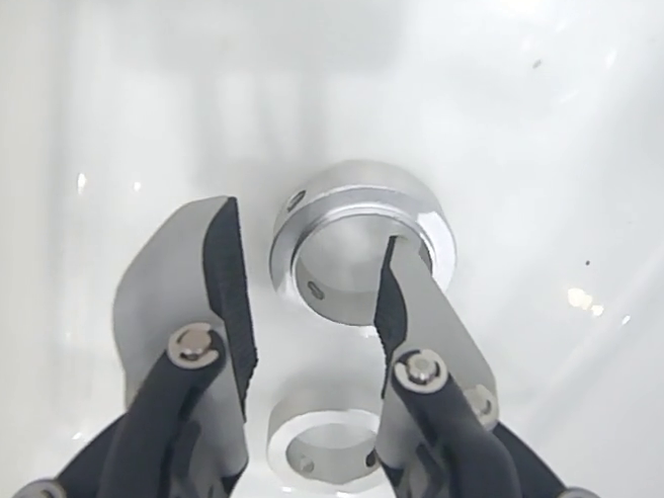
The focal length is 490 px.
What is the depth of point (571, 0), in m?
0.10
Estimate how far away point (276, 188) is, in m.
0.13
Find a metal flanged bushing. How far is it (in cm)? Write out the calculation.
Location: (335, 228)
Edges: (274, 284), (438, 202)
Size in the image = √((438 − 274)² + (284 − 202)²) = 183 px
True size ≈ 4.8 cm
Depth = focal length × true size / size in the image = 490 × 4.8 / 183 = 12.9 cm
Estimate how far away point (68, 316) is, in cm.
15.3
